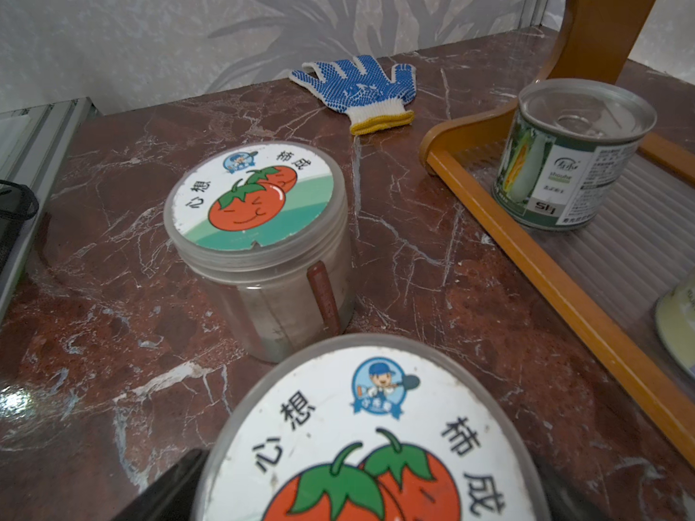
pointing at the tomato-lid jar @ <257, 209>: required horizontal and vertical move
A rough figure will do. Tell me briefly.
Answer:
5 centimetres left and 5 centimetres up, then it's aligned.
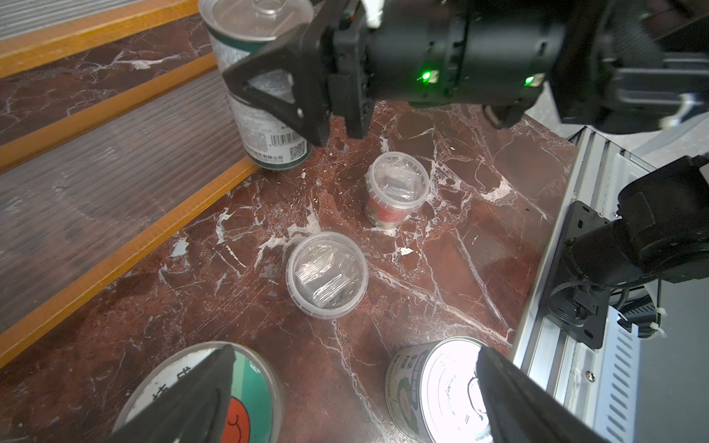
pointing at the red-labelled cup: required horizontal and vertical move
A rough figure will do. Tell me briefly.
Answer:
5 centimetres right and 0 centimetres up, then it's aligned.
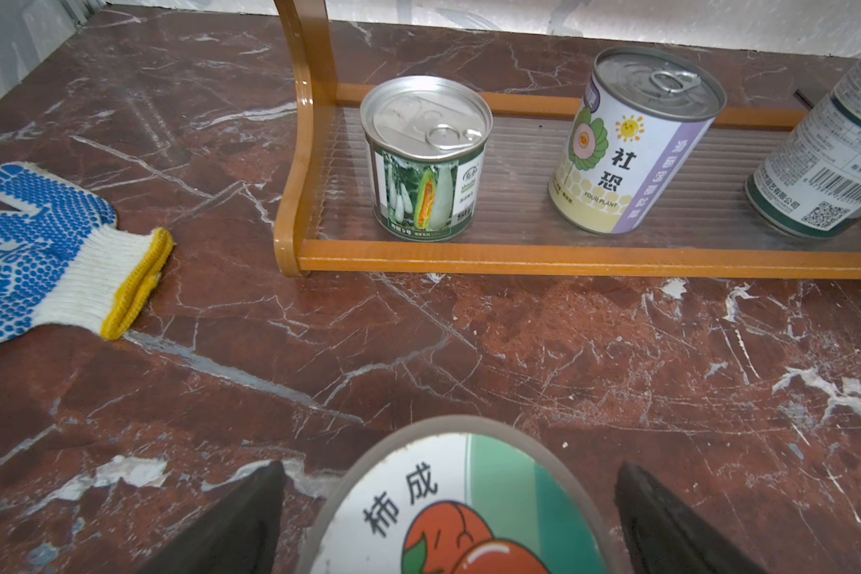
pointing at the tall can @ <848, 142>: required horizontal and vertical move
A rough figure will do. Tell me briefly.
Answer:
25 centimetres right and 7 centimetres up, then it's aligned.
